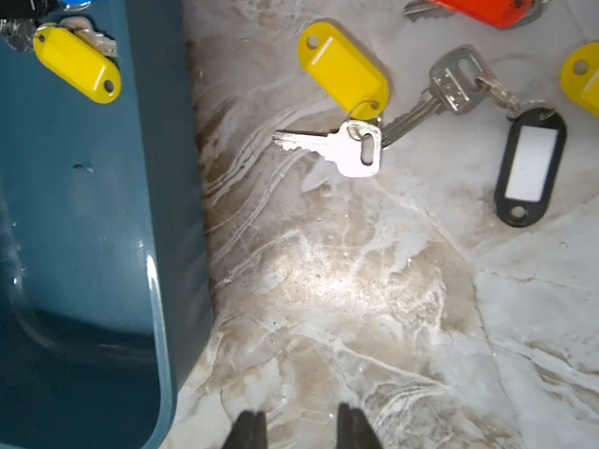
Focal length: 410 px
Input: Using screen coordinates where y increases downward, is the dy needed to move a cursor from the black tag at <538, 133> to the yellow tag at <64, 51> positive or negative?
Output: negative
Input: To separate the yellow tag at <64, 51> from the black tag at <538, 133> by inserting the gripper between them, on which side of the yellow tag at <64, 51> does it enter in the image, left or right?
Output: right
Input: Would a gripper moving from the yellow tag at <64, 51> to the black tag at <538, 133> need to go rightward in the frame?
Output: yes
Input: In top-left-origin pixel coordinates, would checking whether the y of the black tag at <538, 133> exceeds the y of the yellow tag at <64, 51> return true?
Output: yes
